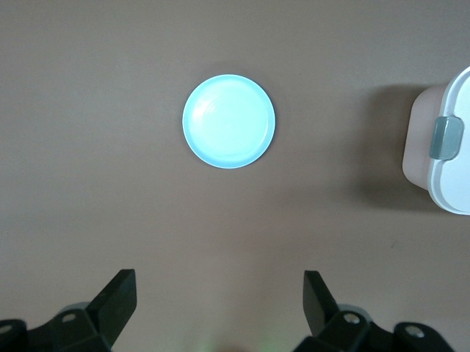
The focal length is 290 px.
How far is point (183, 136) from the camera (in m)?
0.595
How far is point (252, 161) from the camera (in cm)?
59.1
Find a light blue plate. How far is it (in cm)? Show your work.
Pixel: (229, 121)
Edge pixels: (229, 75), (229, 168)
Size in pixels = 168 - 75 = 93 px
Physical size ~ 18.5 cm
Distance from the camera = focal length * physical size / size in pixels = 290 * 18.5 / 93 = 57.7 cm
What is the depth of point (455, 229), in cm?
61.5
